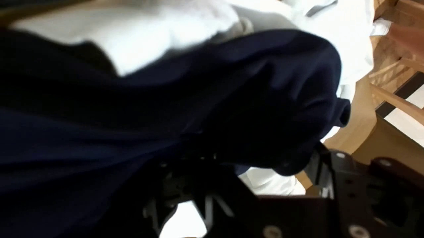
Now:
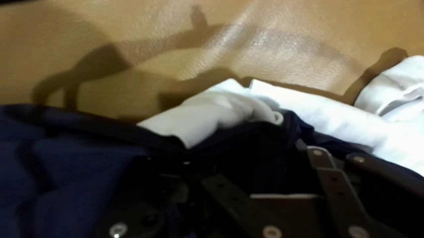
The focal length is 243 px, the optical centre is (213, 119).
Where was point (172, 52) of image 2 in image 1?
out of view
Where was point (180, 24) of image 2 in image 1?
out of view
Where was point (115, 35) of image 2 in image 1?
out of view
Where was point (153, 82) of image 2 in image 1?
out of view
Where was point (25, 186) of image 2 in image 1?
out of view
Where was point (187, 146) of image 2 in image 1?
moved
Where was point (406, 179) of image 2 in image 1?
on the gripper
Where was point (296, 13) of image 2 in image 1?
out of view
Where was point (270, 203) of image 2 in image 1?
on the gripper
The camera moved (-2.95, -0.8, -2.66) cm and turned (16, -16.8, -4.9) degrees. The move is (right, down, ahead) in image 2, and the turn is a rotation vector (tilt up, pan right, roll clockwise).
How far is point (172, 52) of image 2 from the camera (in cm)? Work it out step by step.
Match in image 1: out of view, so can't triangulate
Depth ≈ 14.2 cm
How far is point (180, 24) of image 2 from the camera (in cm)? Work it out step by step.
Match in image 1: out of view, so can't triangulate
Depth ≈ 13.7 cm
